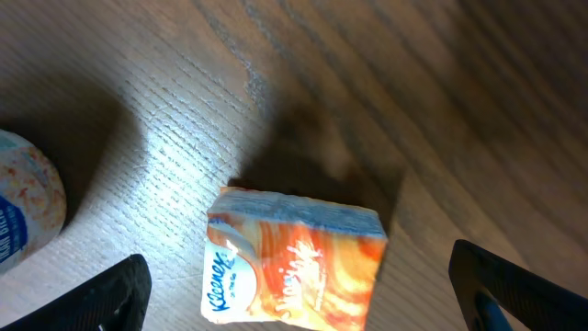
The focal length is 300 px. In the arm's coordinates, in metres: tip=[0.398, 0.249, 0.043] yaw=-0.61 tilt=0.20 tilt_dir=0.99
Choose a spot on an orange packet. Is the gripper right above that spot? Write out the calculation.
Orange packet: at (295, 248)
Spot straight below the gripper: (291, 241)
Error right in the picture ≈ 0.001 m
Error up in the picture ≈ -0.003 m
Picture right, in the arm's axes = (cos(yaw), sin(yaw)) = (cos(-0.61), sin(-0.61)) = (0.820, -0.573)
Picture up, in the arm's axes = (-sin(yaw), cos(yaw)) = (0.573, 0.820)
Move = error right * picture right + error up * picture up = 0.001 * (0.820, -0.573) + (-0.003) * (0.573, 0.820) = (-0.001, -0.003) m
Target = tip + move = (0.398, 0.249) + (-0.001, -0.003) = (0.397, 0.246) m
Distance to move = sqrt((-0.001)^2 + (-0.003)^2) = 0.003 m
Lined up (within 0.02 m)? 0.003 < 0.02, so yes
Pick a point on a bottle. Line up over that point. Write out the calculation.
Bottle: at (31, 187)
Spot straight below the gripper: (291, 241)
Error right in the picture ≈ -0.111 m
Error up in the picture ≈ 0.017 m
Picture right, in the arm's axes = (cos(yaw), sin(yaw)) = (cos(-0.61), sin(-0.61)) = (0.820, -0.573)
Picture up, in the arm's axes = (-sin(yaw), cos(yaw)) = (0.573, 0.820)
Move = error right * picture right + error up * picture up = -0.111 * (0.820, -0.573) + 0.017 * (0.573, 0.820) = (-0.081, 0.078) m
Target = tip + move = (0.398, 0.249) + (-0.081, 0.078) = (0.317, 0.327) m
Distance to move = sqrt((-0.081)^2 + 0.078^2) = 0.112 m
Lined up before moving (within 0.02 m)? 0.112 >= 0.02, so no
